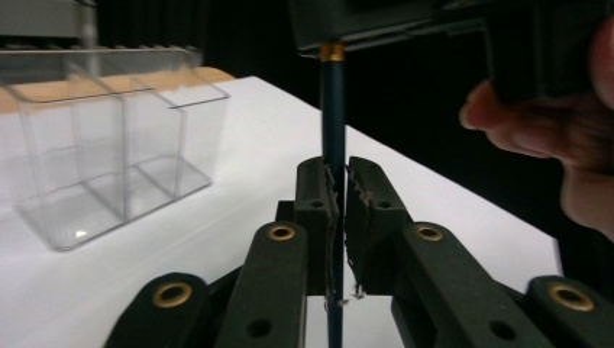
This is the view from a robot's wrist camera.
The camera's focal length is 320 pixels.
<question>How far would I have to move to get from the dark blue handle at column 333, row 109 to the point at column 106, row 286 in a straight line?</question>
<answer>177 mm</answer>
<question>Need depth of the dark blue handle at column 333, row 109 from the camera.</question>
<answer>96 mm</answer>
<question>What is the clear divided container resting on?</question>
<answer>The white table surface</answer>
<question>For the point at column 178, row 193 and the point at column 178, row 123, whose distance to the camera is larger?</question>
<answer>The point at column 178, row 193</answer>
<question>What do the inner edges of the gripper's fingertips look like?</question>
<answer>They look rough and worn, with ragged bits along the edges.</answer>
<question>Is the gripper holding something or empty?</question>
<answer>Holding something</answer>
